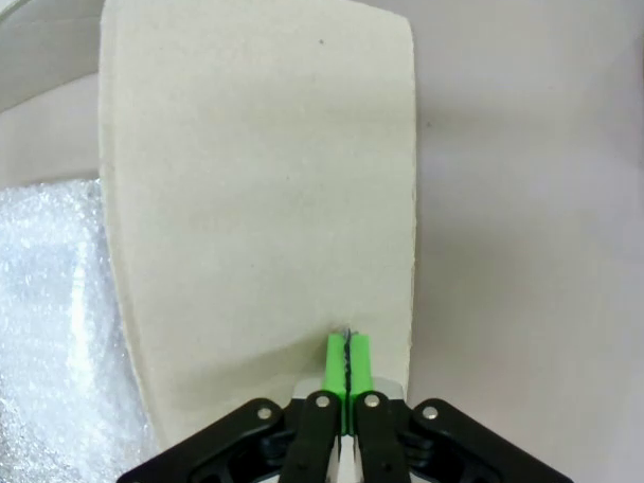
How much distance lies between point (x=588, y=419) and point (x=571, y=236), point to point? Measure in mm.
129 millimetres
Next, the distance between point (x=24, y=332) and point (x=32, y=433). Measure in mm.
114 millimetres
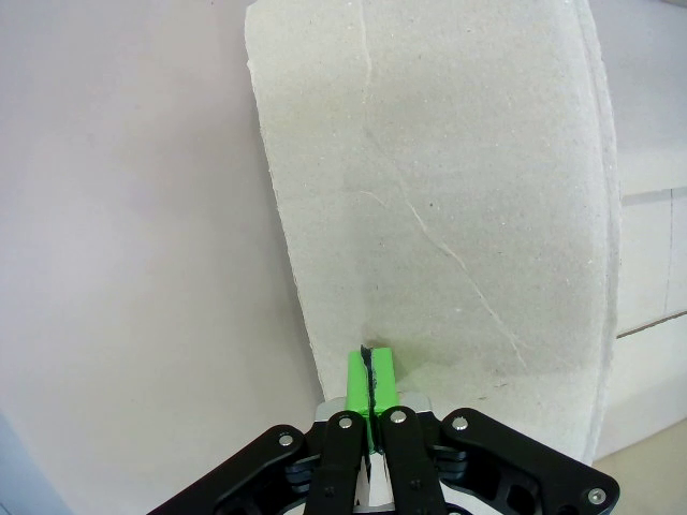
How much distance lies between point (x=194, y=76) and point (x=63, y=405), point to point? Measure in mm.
284 millimetres
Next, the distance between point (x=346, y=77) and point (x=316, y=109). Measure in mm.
16 millimetres
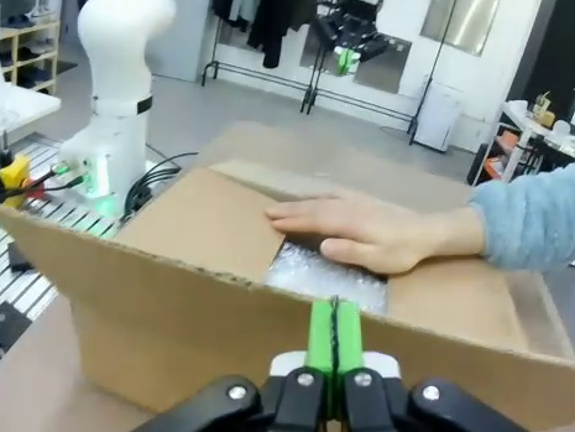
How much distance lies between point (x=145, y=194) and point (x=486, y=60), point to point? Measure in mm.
3835 millimetres
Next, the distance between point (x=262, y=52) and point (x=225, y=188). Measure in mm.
3812 millimetres
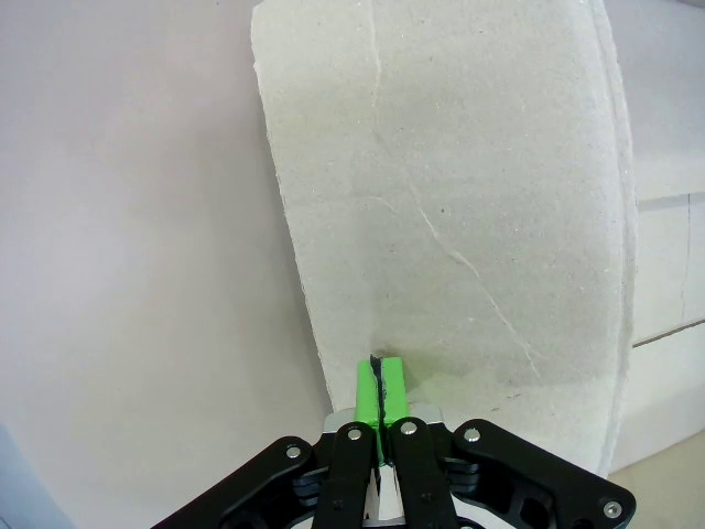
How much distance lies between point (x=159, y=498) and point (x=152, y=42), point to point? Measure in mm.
342 millimetres
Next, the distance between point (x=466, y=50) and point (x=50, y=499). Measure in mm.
543 millimetres
